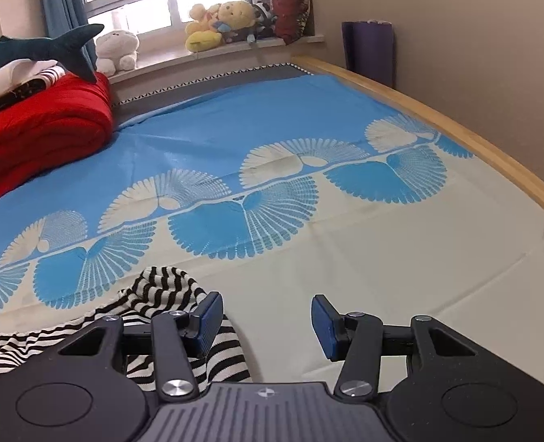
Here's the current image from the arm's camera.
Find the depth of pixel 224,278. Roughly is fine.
~0.39 m.
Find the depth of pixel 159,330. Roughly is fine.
~0.08 m.
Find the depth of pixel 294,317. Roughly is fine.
~0.34 m.
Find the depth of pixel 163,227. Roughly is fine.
~0.49 m.
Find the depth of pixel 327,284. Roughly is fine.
~0.37 m.
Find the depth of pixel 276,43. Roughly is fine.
~1.38 m.
